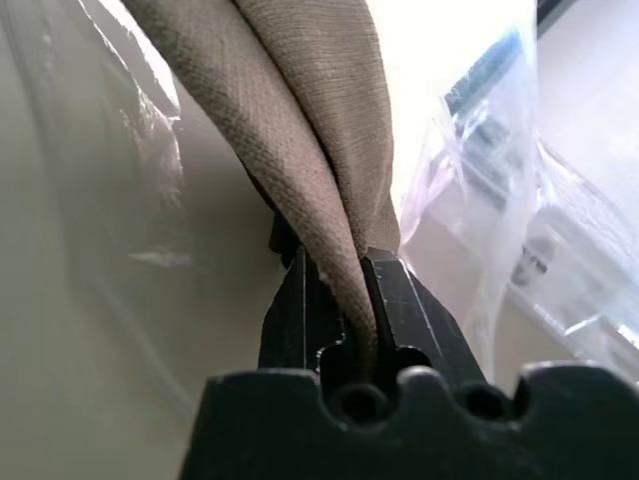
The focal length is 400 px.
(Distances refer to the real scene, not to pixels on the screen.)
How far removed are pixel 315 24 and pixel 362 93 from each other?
18mm

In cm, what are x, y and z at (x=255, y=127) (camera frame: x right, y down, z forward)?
(-0.9, -1.8, 6.2)

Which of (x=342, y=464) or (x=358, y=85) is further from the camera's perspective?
(x=358, y=85)

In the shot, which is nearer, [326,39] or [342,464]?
[342,464]

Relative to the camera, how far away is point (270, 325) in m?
0.068

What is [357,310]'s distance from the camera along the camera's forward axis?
0.219 feet

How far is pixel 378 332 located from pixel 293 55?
5.1cm

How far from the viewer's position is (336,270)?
0.221 feet

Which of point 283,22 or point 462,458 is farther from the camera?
point 283,22

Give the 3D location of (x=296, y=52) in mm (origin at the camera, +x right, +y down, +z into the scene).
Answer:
(-3, -34, 71)

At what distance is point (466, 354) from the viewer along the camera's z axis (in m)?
0.063

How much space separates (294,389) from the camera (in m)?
0.059

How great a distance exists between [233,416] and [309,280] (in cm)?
2.8

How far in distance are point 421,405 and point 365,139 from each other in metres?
0.055

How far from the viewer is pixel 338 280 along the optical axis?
6.7cm

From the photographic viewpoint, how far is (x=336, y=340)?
6.3 centimetres

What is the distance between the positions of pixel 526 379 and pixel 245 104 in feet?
0.197

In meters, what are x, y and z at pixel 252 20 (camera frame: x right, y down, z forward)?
(-0.011, -0.038, 0.067)

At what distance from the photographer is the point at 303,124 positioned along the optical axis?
0.238 feet

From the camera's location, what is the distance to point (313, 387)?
61mm
